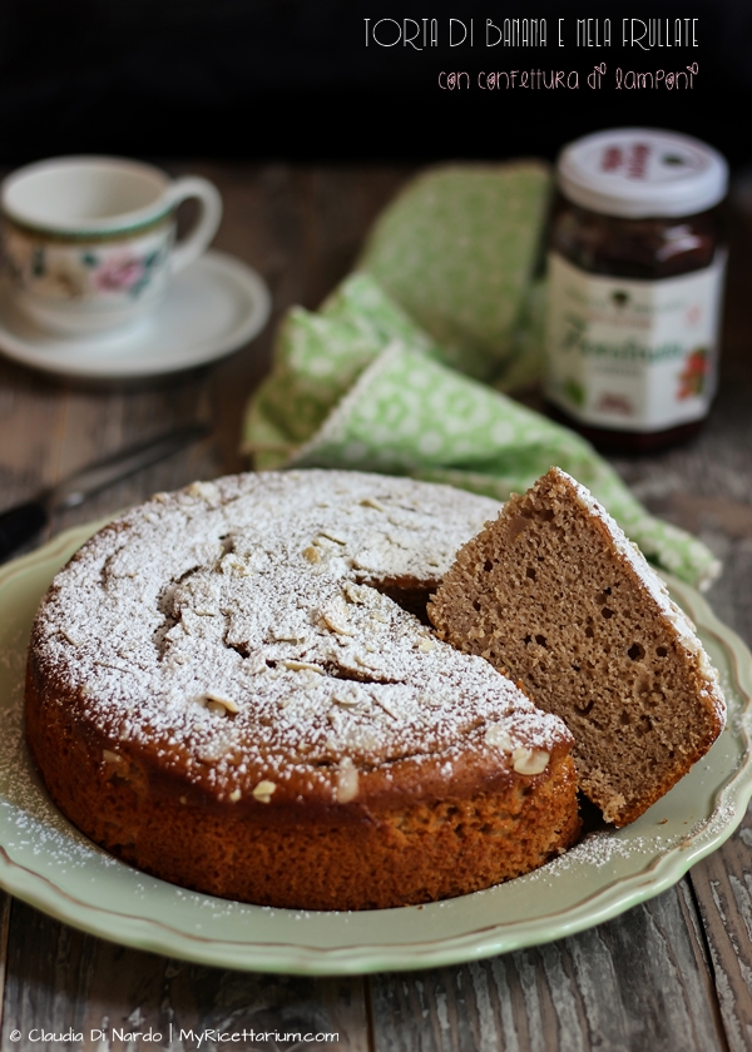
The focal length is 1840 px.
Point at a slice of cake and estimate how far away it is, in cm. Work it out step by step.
Pixel: (587, 640)
Opposite edges: (499, 515), (682, 775)
Size in pixels = √((682 - 499)² + (775 - 515)²) = 318 px
Actual size ≈ 9.9 cm
Depth = focal length · actual size / size in pixels = 1840 · 9.9 / 318 = 57.3 cm
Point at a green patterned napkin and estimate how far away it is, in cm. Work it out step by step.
Pixel: (431, 406)
Opposite edges: (277, 338), (717, 564)
Size in pixels = √((717 - 277)² + (564 - 338)²) = 495 px
Actual size ≈ 20.2 cm
Depth = focal length · actual size / size in pixels = 1840 · 20.2 / 495 = 75.1 cm
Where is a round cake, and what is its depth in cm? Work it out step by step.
Pixel: (290, 700)
Opposite edges: (45, 599), (575, 813)
Size in pixels = √((575 - 45)² + (813 - 599)²) = 572 px
Actual size ≈ 17.4 cm
Depth = focal length · actual size / size in pixels = 1840 · 17.4 / 572 = 56.0 cm
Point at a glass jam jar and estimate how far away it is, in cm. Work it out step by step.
Pixel: (634, 287)
Opposite edges: (627, 452), (642, 129)
Size in pixels = √((642 - 627)² + (452 - 129)²) = 323 px
Actual size ≈ 13.4 cm
Depth = focal length · actual size / size in pixels = 1840 · 13.4 / 323 = 76.3 cm
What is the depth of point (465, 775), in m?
0.544
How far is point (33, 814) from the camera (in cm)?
56.5
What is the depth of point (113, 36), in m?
0.995
